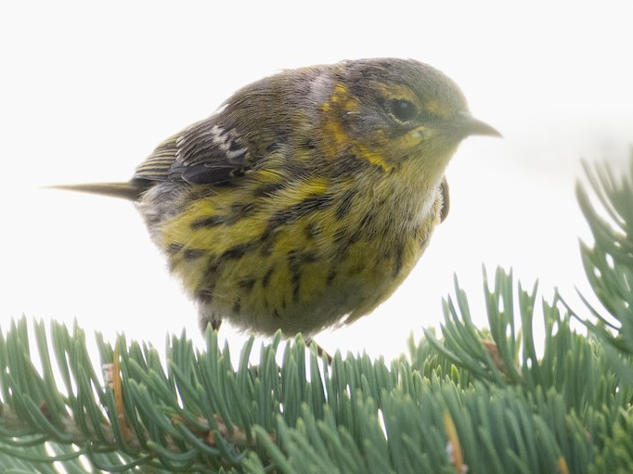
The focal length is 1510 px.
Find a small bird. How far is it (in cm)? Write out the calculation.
Pixel: (303, 193)
Endpoints: (166, 259), (467, 112)
Apparent size = √((467 − 166)² + (259 − 112)²) = 335 px
Real size ≈ 7.0 cm
Depth = focal length × real size ÷ apparent size = 1510 × 7.0 ÷ 335 = 31.6 cm
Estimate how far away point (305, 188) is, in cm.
30.7
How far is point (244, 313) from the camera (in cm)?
31.0
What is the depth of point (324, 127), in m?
0.324
